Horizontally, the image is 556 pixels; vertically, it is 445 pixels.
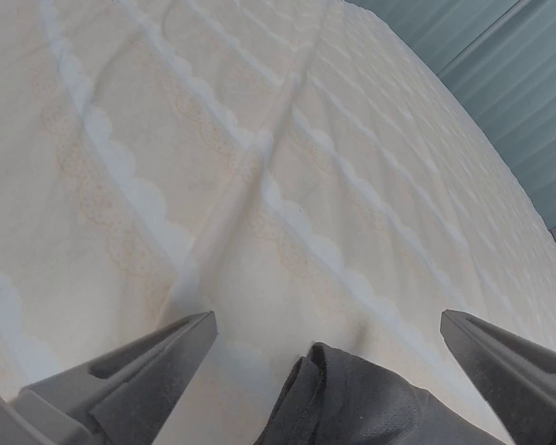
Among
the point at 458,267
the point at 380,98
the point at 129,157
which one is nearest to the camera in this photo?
the point at 129,157

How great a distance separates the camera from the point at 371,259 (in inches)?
6.40

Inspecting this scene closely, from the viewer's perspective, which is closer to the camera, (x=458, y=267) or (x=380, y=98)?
(x=458, y=267)

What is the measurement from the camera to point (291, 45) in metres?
0.25

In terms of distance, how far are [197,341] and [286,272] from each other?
0.192 ft

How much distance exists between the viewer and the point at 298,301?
128mm

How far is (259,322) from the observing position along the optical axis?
11.5cm

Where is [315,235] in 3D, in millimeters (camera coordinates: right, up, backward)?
(22, -8, -150)

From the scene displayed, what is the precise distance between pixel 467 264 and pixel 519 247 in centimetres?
32.0

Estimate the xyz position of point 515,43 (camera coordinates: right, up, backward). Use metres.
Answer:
(1.137, 0.871, -0.653)

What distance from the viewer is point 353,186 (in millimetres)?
187

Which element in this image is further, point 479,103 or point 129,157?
point 479,103

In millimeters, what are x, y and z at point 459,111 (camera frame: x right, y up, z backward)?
(644, 396, -675)

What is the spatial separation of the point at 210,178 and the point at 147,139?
1.68 inches

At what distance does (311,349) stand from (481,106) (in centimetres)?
150.3

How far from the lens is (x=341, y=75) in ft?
0.92

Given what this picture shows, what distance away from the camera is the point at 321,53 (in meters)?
0.28

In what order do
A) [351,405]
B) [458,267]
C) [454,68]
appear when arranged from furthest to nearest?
[454,68] → [458,267] → [351,405]

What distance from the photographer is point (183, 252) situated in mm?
113

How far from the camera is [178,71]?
161mm

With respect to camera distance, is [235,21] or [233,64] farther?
[235,21]

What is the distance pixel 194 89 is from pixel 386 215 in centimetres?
17.8

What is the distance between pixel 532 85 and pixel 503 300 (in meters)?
1.34
